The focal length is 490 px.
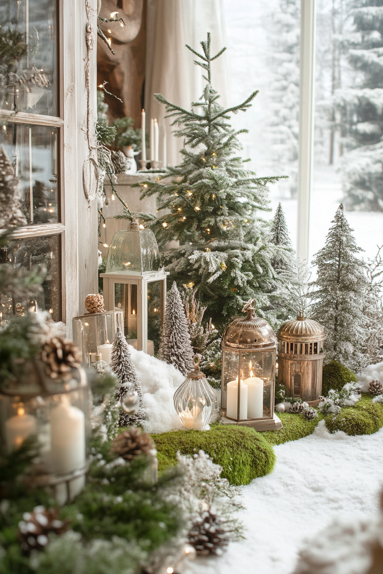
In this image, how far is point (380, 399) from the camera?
2104 millimetres

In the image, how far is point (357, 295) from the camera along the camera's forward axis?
2299mm

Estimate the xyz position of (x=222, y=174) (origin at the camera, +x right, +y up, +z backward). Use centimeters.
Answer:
(14, 50, -220)

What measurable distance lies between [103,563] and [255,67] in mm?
3358

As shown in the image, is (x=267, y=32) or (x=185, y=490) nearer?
(x=185, y=490)

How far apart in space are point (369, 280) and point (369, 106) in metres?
1.28

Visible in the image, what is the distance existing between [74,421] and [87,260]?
1172mm

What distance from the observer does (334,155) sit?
3.27 meters

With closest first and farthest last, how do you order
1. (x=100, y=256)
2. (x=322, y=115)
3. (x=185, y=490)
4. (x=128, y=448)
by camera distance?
(x=128, y=448)
(x=185, y=490)
(x=100, y=256)
(x=322, y=115)

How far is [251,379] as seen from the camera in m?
1.81

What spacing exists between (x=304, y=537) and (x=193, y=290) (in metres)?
1.32

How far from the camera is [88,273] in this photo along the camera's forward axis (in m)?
1.98

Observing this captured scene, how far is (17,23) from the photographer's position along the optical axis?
146 centimetres

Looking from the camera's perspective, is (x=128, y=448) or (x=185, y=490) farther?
(x=185, y=490)

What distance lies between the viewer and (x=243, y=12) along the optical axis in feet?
11.0

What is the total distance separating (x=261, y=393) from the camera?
70.8 inches

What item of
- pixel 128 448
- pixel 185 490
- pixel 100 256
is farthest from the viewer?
pixel 100 256

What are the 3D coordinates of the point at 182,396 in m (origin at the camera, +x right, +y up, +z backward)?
(-0.03, -0.37, -1.66)

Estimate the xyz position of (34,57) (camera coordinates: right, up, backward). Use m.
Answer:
(-0.50, 0.72, -1.56)

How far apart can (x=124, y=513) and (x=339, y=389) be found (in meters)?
1.57

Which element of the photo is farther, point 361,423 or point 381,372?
point 381,372

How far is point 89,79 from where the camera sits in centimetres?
192

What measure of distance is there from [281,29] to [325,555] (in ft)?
11.1
